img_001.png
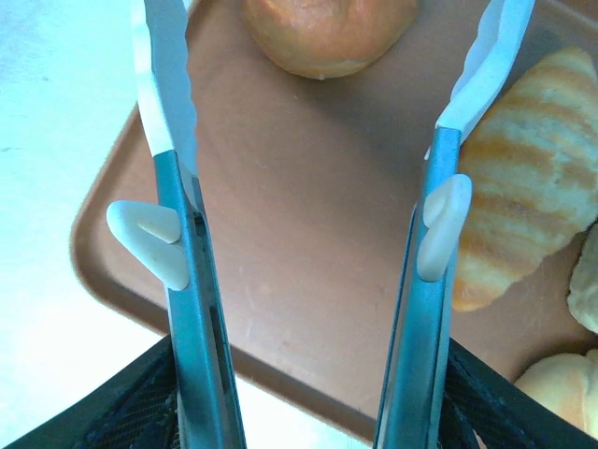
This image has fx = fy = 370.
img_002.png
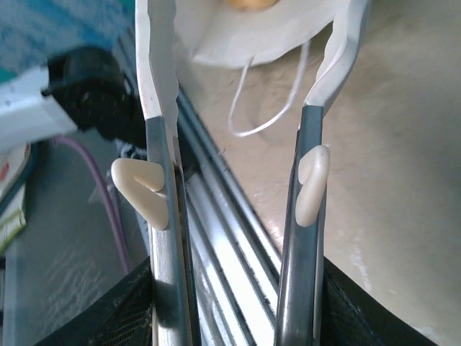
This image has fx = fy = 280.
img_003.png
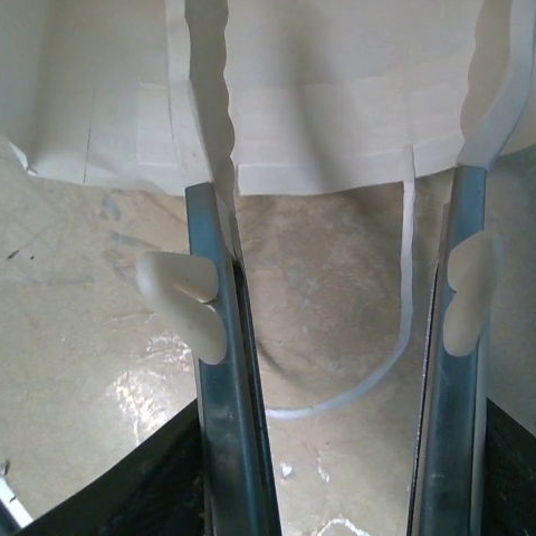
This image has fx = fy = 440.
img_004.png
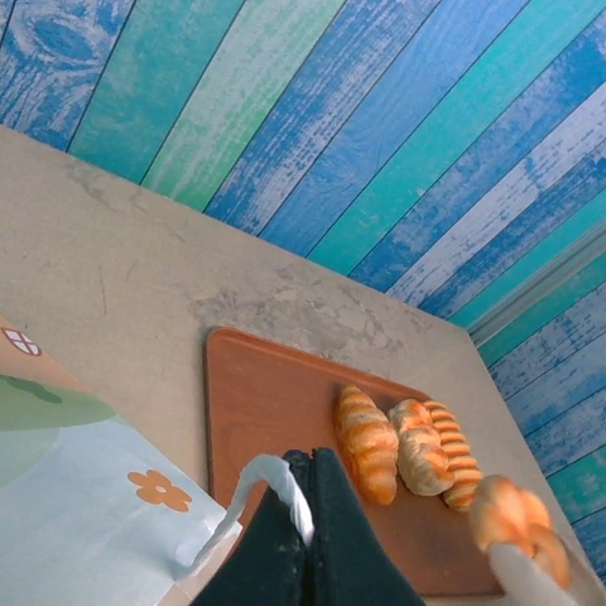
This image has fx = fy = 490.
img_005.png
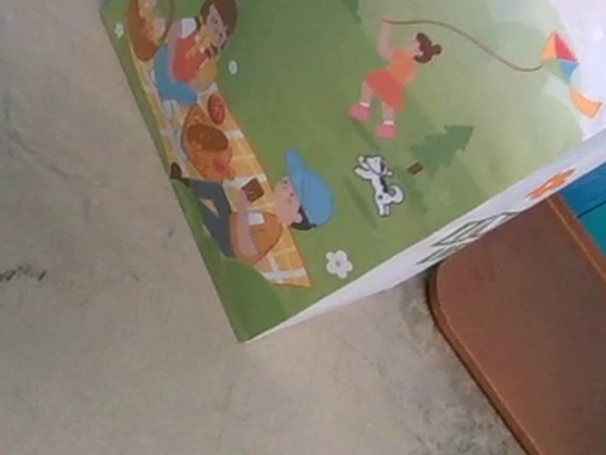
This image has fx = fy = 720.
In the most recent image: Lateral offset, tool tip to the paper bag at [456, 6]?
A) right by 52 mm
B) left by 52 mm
A)
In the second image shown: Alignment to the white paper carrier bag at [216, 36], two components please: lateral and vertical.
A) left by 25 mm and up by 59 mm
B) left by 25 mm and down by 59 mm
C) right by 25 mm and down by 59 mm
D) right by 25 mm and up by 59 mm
A)
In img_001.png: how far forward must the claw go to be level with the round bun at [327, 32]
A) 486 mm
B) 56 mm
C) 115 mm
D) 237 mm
C)
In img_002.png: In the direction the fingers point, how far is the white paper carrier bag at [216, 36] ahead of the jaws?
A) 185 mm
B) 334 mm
B)
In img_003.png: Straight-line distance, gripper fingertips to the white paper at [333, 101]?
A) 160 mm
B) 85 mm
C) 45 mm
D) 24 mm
A)
